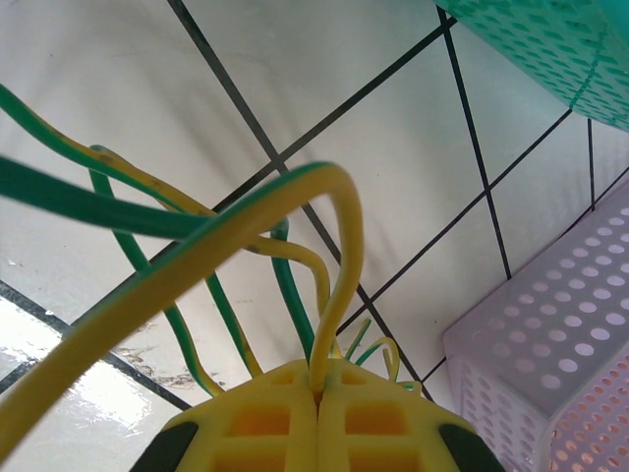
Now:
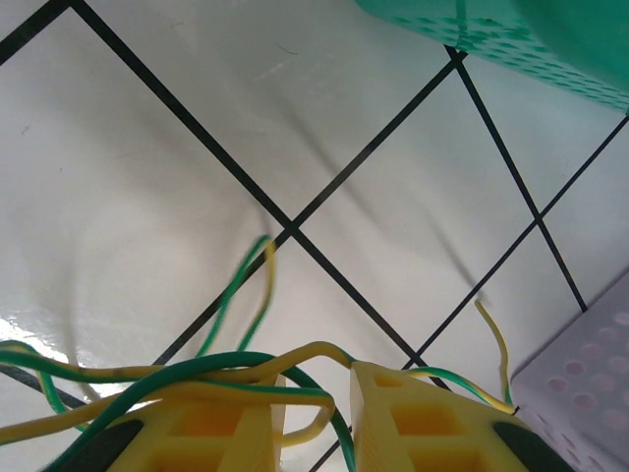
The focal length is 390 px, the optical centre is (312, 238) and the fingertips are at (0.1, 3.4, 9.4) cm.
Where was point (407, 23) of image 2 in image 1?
out of view
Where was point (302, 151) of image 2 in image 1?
[291, 90]
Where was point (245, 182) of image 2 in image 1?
[239, 107]
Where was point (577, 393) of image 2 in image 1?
[497, 345]
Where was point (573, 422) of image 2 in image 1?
[491, 367]
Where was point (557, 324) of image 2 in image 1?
[487, 287]
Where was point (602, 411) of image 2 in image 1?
[516, 359]
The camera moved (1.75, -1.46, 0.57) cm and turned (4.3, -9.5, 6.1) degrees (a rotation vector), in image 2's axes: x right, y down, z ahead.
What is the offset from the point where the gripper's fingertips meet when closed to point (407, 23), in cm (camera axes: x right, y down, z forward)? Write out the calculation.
Same point in image 1: out of view, so can't triangulate
Estimated depth ~ 12.8 cm
Right of the camera = (x - centre x) * depth / focal length = (407 - 312) * 12.8 / 390 = 3.1 cm
Down from the camera = (y - centre y) * depth / focal length = (23 - 238) * 12.8 / 390 = -7.1 cm
Offset = (right, down, depth) - fingertips = (3.1, -7.1, 12.8) - (0.1, 3.4, 9.4) = (3.0, -10.5, 3.4) cm
If I closed now, would that point be between the fingertips? no
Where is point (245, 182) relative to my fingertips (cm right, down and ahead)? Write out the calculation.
Same point in image 1: (239, 107)
Lens distortion: small
With the camera's turn undone = (239, 107) rotated by (-4.3, 9.5, -6.1) degrees = (294, 146)
Parallax in x = 294 - 245 = 49 px
Pixels from centre = 294 - 312 = -18 px
Depth = (focal length * move right - pixels from centre * move ahead) / parallax = (390 * 1.75 - (-18) * 0.57) / 49 = (682.5 - (-10.26)) / 49 = 692.76 / 49 = 14.1 cm
Right of the camera = (x - centre x) * depth / focal length = (245 - 312) * 14.1 / 390 = -2.4 cm
Down from the camera = (y - centre y) * depth / focal length = (182 - 238) * 14.1 / 390 = -2.0 cm
Offset = (right, down, depth) - fingertips = (-2.4, -2.0, 14.1) - (0.1, 3.4, 9.4) = (-2.5, -5.4, 4.7) cm
If I closed now, would that point be between the fingertips? no
